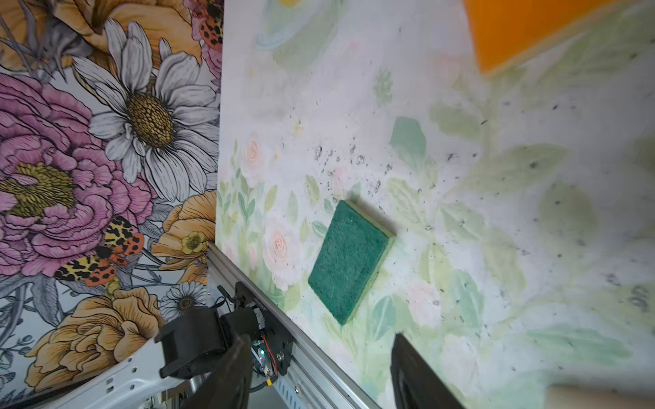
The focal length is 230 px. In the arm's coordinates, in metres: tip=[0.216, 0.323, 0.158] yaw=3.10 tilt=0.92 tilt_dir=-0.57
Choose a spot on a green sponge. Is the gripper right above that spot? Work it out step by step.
Green sponge: at (358, 242)
Where the gripper would land: (449, 273)
Gap right in the image ≈ -0.080 m
Gap up in the image ≈ 0.017 m
Image right, in the arm's axes = (cos(yaw), sin(yaw)) = (cos(3.10), sin(3.10)) = (-0.999, 0.042)
Image up, in the arm's axes = (-sin(yaw), cos(yaw)) = (-0.042, -0.999)
Move = gap right × image right + gap up × image up = -0.080 × (-0.999, 0.042) + 0.017 × (-0.042, -0.999) = (0.079, -0.020) m
New position = tip + move = (0.216, 0.323) + (0.079, -0.020) = (0.295, 0.303) m
Length of the move = √(0.079² + (-0.020)²) = 0.081 m
Lined up (within 0.02 m)? 0.081 ≥ 0.02, so no
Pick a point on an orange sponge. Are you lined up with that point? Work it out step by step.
Orange sponge: at (517, 29)
Where the gripper would land: (449, 273)
Gap right in the image ≈ 0.041 m
Gap up in the image ≈ 0.156 m
Image right, in the arm's axes = (cos(yaw), sin(yaw)) = (cos(3.10), sin(3.10)) = (-0.999, 0.042)
Image up, in the arm's axes = (-sin(yaw), cos(yaw)) = (-0.042, -0.999)
Move = gap right × image right + gap up × image up = 0.041 × (-0.999, 0.042) + 0.156 × (-0.042, -0.999) = (-0.048, -0.154) m
New position = tip + move = (0.216, 0.323) + (-0.048, -0.154) = (0.168, 0.169) m
Length of the move = √((-0.048)² + (-0.154)²) = 0.161 m
Lined up (within 0.02 m)? 0.161 ≥ 0.02, so no
